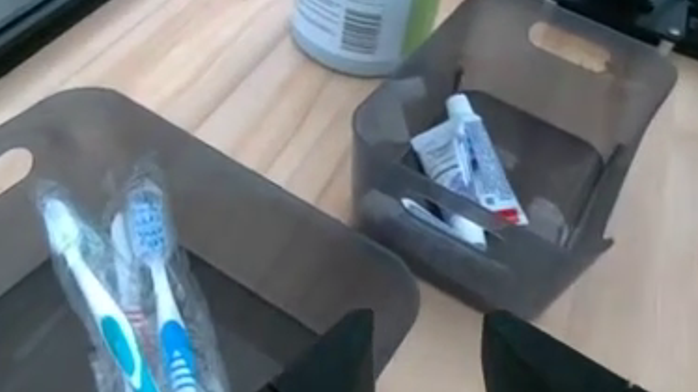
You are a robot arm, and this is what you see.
The real-world distance between pixel (357, 140) and pixel (635, 193) is approximately 22 cm.
The real-world distance between pixel (247, 230) and pixel (112, 267) is approximately 6 cm.
The real-world distance between pixel (493, 294) and pixel (460, 92) is approximately 19 cm.
From the lens, pixel (460, 92) is about 45 cm away.
Out of pixel (112, 267) and pixel (646, 198), closest to the camera is pixel (112, 267).
